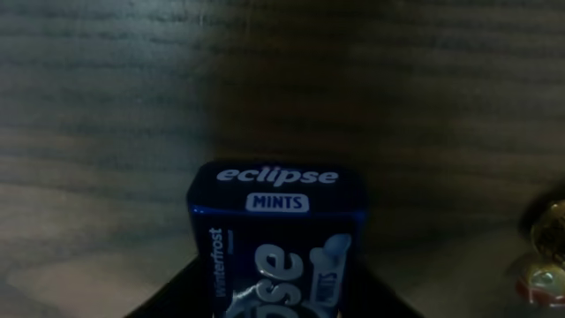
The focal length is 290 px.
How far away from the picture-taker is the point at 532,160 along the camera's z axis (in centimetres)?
7.7

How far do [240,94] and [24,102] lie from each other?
54mm

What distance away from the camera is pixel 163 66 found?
0.067m

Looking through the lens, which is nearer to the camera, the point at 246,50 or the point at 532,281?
the point at 246,50

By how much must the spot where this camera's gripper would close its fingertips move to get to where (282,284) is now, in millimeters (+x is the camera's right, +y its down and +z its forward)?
(0, -2, -33)

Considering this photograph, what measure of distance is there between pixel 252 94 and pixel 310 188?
0.086 feet

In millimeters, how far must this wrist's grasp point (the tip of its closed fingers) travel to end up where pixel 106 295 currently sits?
65

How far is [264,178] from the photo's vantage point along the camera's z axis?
6.9 centimetres

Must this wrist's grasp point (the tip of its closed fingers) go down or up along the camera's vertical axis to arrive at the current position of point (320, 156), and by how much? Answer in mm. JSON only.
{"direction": "up", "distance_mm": 32}

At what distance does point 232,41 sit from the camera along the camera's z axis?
6.4 cm

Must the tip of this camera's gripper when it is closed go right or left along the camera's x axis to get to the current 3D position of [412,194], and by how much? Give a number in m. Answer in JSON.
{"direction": "right", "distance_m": 0.037}

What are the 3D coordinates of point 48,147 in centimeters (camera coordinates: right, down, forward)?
(-6.2, -0.4, 7.6)

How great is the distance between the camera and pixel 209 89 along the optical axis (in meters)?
0.069

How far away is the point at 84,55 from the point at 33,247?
68mm

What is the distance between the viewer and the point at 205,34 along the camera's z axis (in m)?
0.063

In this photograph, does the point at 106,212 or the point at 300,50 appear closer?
the point at 300,50

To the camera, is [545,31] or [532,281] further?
[532,281]

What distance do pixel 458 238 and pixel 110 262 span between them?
112 millimetres

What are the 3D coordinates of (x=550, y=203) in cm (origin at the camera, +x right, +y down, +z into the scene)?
(7.7, 1.2, 8.2)

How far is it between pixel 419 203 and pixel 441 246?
1.9 cm

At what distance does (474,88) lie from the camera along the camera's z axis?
0.068m

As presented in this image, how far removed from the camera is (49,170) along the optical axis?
8.0 centimetres

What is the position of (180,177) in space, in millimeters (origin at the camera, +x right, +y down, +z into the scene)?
(-28, 4, 80)

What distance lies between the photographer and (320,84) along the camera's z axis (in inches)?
2.68

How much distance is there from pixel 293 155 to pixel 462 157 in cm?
4.5
